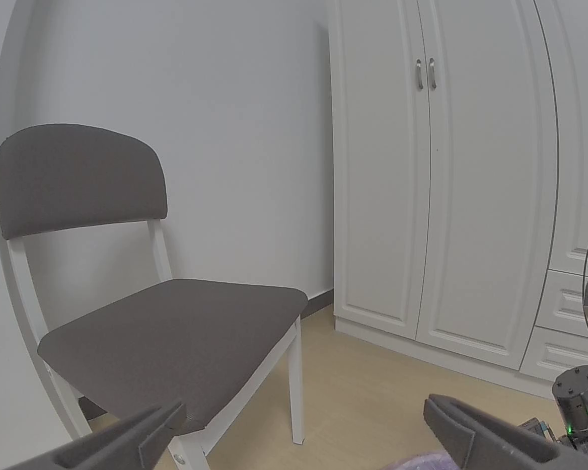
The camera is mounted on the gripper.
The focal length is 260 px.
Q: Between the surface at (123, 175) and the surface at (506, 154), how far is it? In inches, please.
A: 39.5
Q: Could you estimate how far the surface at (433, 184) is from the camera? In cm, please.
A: 80.1
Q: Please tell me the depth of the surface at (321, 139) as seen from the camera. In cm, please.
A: 131.6
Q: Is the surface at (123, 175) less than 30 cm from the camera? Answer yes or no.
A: no
